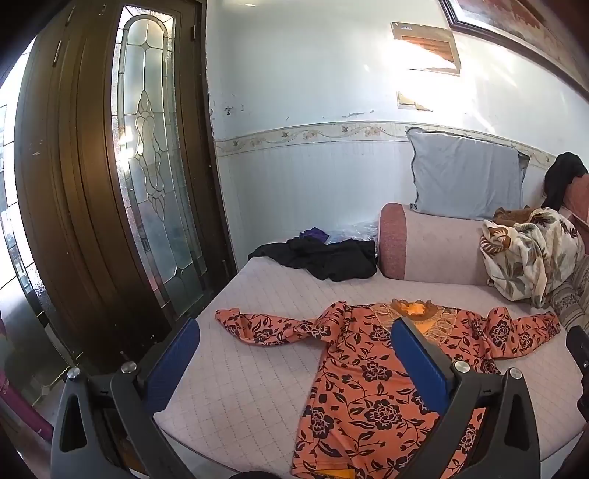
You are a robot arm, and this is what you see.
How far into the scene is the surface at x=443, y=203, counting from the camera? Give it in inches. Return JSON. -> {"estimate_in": 28.8}
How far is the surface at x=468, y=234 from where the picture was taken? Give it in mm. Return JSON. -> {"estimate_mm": 666}
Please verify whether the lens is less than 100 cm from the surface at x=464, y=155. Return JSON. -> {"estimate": true}
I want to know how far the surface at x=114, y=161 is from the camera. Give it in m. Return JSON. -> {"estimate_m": 0.598}
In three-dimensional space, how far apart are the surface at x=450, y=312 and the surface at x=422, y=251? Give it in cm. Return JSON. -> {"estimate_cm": 24.4}
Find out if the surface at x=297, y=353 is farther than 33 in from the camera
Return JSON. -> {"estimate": false}
